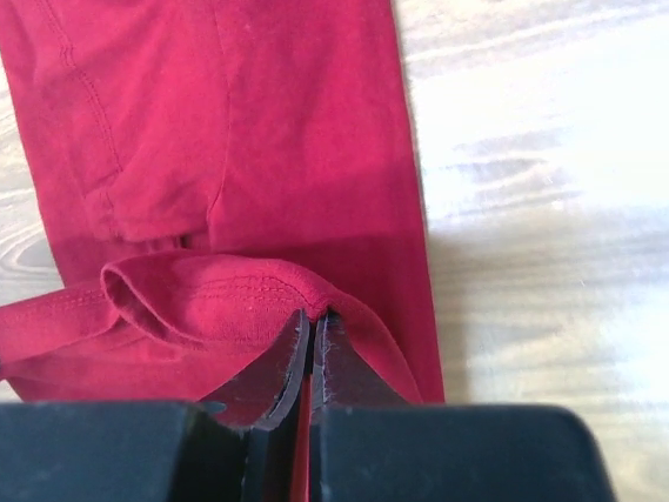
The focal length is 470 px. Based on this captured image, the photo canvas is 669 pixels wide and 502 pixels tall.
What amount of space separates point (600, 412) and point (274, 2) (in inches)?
9.29

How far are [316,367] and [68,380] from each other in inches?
8.01

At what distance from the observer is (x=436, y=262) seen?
0.217 m

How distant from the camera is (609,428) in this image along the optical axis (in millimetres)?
198

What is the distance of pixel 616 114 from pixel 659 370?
0.105m

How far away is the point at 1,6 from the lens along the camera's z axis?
302 mm

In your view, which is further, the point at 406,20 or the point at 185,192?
the point at 185,192

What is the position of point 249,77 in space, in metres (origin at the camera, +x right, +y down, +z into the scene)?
(-0.041, -0.085, 0.228)

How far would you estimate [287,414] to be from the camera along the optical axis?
0.069 m

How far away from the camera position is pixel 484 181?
0.669ft

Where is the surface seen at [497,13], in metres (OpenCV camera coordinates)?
(0.068, -0.098, 0.192)

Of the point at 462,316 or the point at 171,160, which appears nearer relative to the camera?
the point at 462,316

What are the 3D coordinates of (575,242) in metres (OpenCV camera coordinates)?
(0.100, -0.003, 0.193)

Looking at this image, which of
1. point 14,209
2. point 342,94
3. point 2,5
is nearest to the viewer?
point 342,94

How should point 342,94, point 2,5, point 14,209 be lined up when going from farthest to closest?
1. point 14,209
2. point 2,5
3. point 342,94

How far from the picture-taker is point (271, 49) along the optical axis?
22.3 cm

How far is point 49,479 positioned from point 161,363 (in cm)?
21.4

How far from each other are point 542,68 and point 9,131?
340 millimetres

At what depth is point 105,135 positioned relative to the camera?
10.88 inches

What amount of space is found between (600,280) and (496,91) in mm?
90

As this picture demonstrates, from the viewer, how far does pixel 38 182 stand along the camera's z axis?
31.1 centimetres

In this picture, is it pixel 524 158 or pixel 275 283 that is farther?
pixel 524 158

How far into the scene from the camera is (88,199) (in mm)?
285
